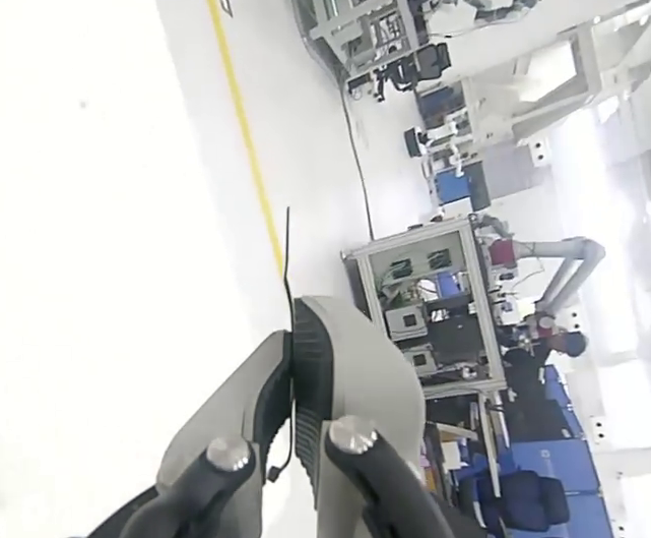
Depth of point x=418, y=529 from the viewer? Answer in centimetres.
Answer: 6.9
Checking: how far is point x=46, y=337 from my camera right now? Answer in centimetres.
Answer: 30.9
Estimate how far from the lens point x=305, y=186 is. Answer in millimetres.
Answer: 3052
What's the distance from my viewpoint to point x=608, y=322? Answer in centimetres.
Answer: 589.0
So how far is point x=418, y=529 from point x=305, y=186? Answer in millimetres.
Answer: 3038
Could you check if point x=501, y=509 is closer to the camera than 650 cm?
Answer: Yes
